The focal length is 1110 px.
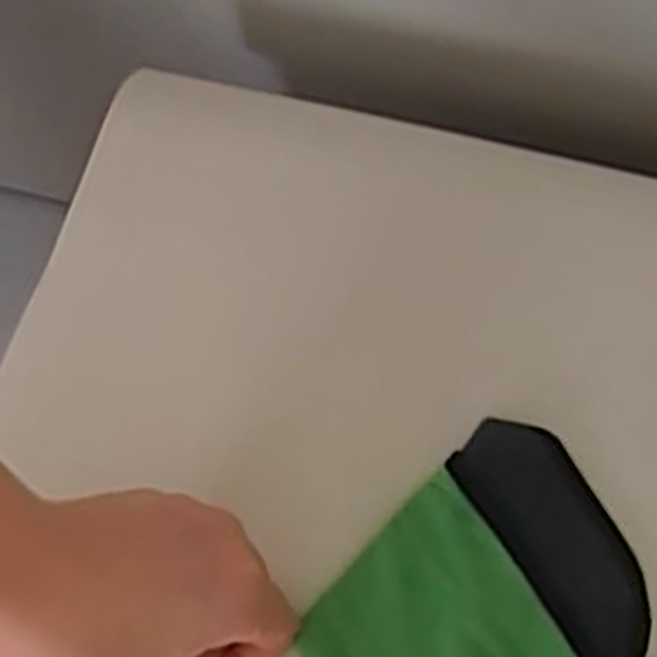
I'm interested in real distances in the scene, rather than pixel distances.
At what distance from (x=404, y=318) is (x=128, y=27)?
27.0cm

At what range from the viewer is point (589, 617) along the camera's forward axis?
0.428 m

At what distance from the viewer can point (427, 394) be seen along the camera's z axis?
1.836ft

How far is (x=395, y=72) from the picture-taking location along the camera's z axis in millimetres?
607

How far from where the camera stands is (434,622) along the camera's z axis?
0.437 m

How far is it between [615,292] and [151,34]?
0.334 m

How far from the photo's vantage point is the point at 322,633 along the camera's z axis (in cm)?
44.5

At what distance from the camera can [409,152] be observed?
53.1cm

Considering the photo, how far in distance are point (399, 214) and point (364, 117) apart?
5.2 centimetres

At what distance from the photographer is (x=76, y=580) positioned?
0.378 m

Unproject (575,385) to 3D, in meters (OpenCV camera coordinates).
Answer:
(0.116, 0.027, 0.513)

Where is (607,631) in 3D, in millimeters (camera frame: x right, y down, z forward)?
(108, 117, 427)

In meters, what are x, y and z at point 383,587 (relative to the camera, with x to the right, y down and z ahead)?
(0.023, 0.102, 0.446)

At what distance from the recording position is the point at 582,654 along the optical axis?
1.391 feet

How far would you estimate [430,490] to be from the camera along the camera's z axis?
1.478 ft

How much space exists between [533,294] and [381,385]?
0.096 metres
